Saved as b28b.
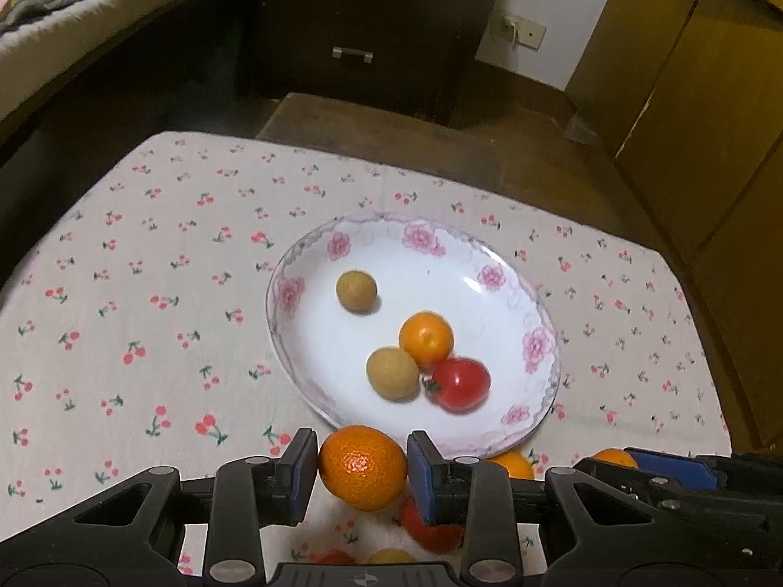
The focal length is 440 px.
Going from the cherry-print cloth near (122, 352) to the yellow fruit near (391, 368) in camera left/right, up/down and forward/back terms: 6 inches right, 0 inches down and 0 inches forward.
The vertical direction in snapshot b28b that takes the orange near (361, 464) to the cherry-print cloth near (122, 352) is up.
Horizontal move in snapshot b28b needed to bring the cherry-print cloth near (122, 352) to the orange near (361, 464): right.
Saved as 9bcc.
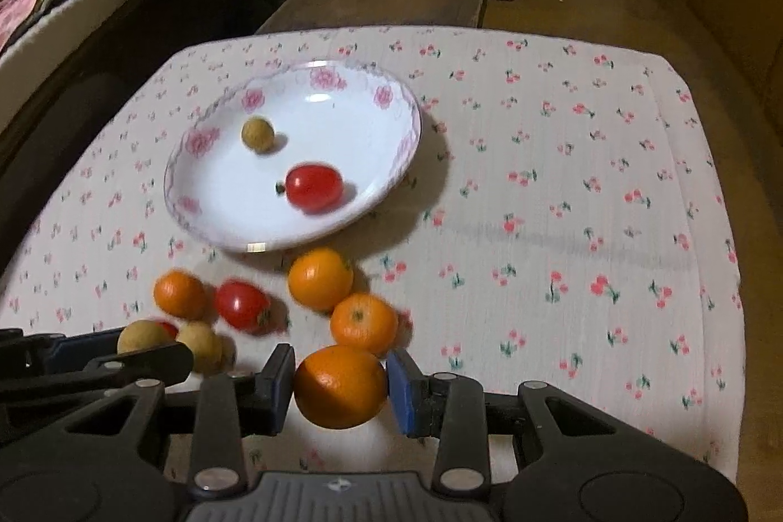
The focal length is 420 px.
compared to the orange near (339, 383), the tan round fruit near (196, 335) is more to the left in this shot.
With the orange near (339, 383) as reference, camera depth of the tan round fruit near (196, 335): farther.
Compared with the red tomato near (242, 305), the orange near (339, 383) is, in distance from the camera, closer.
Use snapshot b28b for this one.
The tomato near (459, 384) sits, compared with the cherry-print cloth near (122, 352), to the right in the photo.
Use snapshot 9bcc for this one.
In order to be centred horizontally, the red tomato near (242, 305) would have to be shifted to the right.
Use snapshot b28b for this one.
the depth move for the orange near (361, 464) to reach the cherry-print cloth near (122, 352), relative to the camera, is farther
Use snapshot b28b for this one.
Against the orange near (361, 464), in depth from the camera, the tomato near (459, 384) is farther.
